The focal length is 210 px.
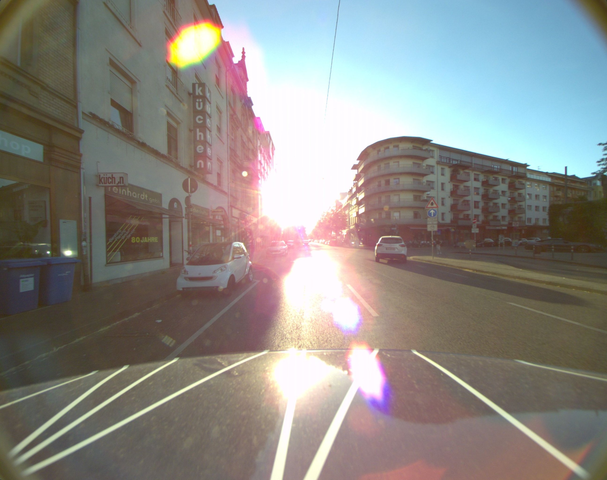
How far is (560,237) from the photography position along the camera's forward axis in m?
22.8

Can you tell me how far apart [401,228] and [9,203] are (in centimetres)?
3916

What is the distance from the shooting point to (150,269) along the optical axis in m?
8.80

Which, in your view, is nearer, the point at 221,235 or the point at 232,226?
the point at 221,235

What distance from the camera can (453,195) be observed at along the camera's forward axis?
133ft

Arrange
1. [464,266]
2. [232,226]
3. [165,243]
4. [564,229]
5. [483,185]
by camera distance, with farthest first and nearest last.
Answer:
[483,185], [564,229], [232,226], [464,266], [165,243]

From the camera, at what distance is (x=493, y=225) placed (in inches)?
1744

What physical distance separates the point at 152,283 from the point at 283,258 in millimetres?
11253

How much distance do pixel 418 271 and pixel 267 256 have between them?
12.4 m

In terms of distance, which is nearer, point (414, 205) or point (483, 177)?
point (414, 205)

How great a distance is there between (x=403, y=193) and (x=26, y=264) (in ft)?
130

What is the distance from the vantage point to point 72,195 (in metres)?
5.83

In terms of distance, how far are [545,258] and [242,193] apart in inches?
1015

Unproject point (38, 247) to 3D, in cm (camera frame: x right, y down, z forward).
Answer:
(-667, 13, 535)

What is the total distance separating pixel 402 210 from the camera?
3598 cm

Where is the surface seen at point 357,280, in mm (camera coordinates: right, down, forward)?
(2074, 1478, 8373)

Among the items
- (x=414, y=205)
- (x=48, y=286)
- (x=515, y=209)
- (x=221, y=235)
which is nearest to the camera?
(x=48, y=286)

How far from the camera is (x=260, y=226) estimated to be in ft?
94.6

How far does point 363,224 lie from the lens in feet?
135

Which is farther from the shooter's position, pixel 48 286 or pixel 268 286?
pixel 268 286

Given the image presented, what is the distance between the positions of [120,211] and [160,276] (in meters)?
2.98

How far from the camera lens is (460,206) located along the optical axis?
129ft

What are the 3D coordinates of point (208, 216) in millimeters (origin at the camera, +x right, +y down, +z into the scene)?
(-6319, -1679, 13962)
